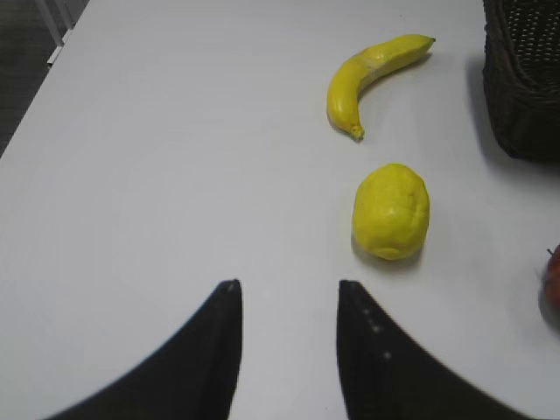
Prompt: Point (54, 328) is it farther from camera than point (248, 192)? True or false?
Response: false

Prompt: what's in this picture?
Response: a banana and a rounded yellow fruit that looks like a lemon sit on a white tabletop, with a dark basket and a bit of something red at the right edge and two black gripper fingers at the bottom.

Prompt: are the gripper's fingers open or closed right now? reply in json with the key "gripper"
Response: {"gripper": "open"}

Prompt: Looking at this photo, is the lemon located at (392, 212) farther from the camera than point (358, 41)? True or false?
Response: false

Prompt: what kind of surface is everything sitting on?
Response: it's all on a plain, flat white surface.

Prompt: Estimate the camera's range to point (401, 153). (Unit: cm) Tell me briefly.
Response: It's about 43.0 cm away.

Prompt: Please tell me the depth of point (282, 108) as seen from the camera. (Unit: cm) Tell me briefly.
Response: Maybe 48.2 cm.

